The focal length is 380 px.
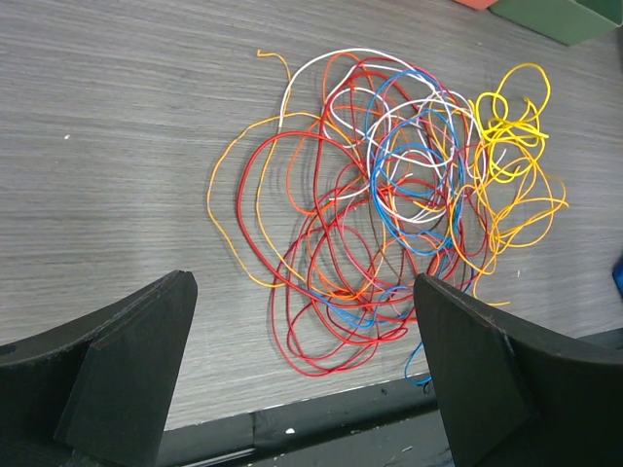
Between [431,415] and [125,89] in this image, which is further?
[431,415]

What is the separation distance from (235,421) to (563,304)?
452 millimetres

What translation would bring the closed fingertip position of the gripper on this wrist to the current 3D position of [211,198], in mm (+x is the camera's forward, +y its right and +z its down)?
(154, -77, -47)

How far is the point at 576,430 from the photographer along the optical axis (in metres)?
0.06

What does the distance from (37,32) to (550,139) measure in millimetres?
561

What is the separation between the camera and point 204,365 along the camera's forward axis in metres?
0.30

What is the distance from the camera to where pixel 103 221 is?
10.60 inches

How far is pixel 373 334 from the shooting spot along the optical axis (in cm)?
37.0

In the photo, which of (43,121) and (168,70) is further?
(168,70)

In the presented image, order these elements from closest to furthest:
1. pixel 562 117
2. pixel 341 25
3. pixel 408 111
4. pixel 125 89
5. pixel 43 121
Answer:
1. pixel 43 121
2. pixel 125 89
3. pixel 341 25
4. pixel 408 111
5. pixel 562 117

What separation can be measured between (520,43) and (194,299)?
1.731ft

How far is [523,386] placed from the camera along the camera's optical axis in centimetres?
7.5

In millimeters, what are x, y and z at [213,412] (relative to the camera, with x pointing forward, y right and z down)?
(302, -78, 140)

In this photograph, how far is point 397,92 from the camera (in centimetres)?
38.8

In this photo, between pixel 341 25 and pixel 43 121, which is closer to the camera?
pixel 43 121

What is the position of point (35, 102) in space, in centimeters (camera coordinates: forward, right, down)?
(25.2, -18.5, -8.9)

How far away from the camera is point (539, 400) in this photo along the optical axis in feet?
0.23

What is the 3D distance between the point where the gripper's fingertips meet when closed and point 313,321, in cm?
20.3

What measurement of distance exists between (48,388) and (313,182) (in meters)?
0.28

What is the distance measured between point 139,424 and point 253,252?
8.69 inches

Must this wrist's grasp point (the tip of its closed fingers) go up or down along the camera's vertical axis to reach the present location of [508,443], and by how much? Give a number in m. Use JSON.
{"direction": "down", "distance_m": 0.026}

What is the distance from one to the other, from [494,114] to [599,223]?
10.34 inches

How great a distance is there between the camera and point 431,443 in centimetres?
40.2

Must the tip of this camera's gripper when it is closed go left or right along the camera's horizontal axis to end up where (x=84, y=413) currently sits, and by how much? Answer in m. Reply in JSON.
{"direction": "left", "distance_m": 0.043}

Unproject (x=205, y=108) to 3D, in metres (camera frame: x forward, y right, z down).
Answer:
(0.303, -0.085, -0.101)

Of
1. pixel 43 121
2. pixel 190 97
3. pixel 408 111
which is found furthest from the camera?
pixel 408 111

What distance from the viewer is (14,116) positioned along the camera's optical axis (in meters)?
0.25
